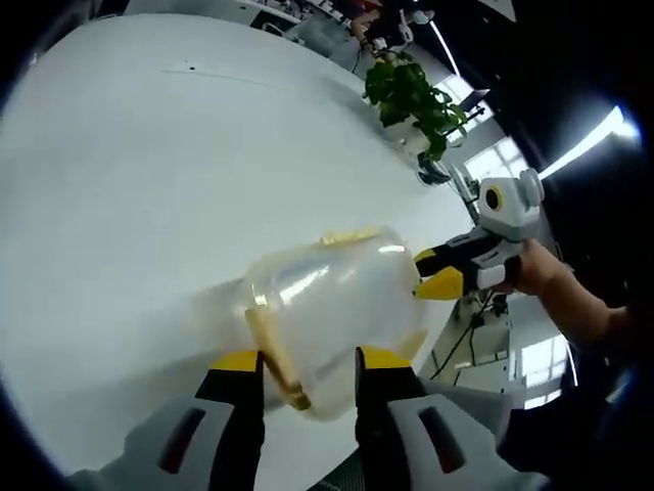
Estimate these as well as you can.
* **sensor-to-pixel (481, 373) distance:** 173.3 centimetres
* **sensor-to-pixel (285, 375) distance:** 10.4 centimetres
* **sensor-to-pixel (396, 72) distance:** 42.7 centimetres
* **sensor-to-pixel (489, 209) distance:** 20.4 centimetres
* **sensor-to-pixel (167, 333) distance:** 11.5 centimetres
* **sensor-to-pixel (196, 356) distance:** 12.2 centimetres
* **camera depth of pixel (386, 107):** 53.7 centimetres
